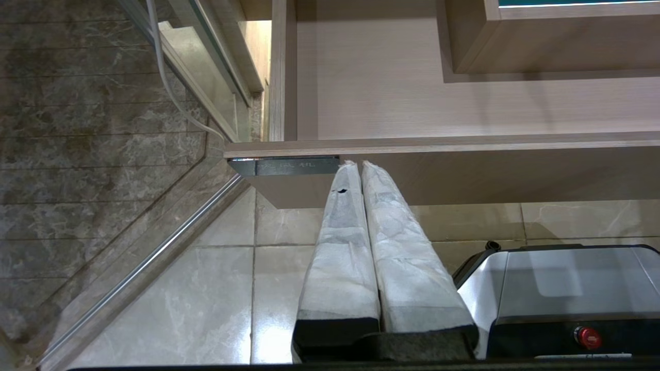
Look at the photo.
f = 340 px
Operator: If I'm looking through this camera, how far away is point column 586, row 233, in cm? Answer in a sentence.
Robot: The range from the camera to point column 586, row 233 is 68.1 cm.
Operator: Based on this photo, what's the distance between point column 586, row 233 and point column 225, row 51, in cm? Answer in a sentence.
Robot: Point column 586, row 233 and point column 225, row 51 are 77.6 cm apart.
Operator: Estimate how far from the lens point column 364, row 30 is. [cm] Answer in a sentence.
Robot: Point column 364, row 30 appears at a camera distance of 51.7 cm.
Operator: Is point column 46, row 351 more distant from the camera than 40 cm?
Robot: yes
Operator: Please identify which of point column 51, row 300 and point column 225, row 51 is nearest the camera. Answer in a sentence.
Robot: Of point column 51, row 300 and point column 225, row 51, the shallower in depth is point column 225, row 51.
